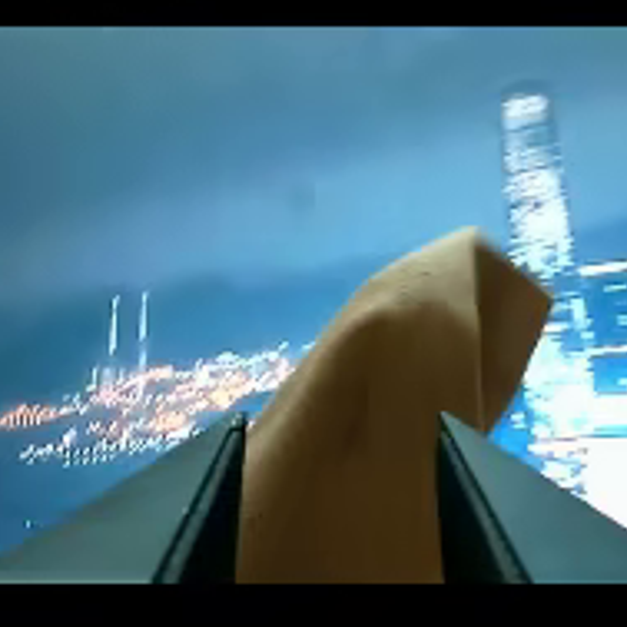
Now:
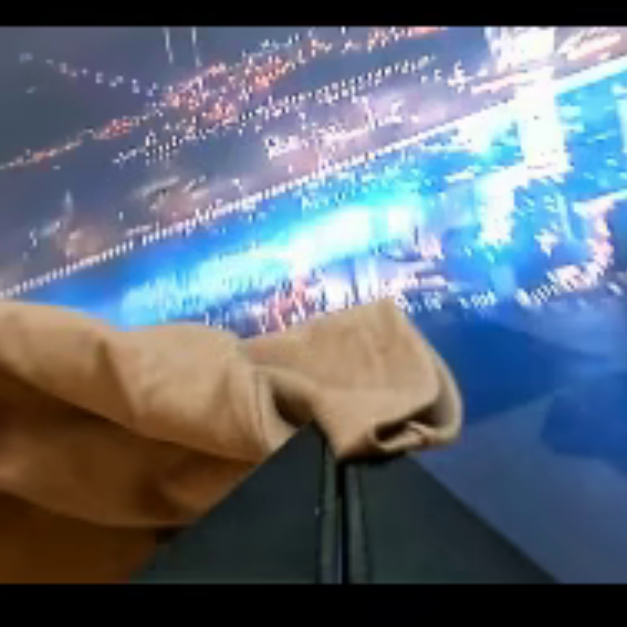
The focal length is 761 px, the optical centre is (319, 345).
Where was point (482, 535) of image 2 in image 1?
on the gripper
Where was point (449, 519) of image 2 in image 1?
on the gripper
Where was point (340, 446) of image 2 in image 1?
moved
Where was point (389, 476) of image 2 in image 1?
on the gripper
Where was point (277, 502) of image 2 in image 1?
on the gripper
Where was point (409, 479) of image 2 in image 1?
on the gripper
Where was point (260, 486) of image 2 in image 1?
on the gripper
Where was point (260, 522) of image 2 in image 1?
on the gripper
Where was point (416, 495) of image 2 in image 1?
on the gripper
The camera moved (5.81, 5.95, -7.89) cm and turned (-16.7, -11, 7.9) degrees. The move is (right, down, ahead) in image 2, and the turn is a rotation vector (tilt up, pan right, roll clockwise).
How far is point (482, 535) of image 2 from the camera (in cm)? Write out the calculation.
Same point in image 1: it moves with the camera, so can't triangulate
Depth ≈ 11.0 cm
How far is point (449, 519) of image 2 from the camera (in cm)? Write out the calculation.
Same point in image 1: it moves with the camera, so can't triangulate
Depth ≈ 11.5 cm
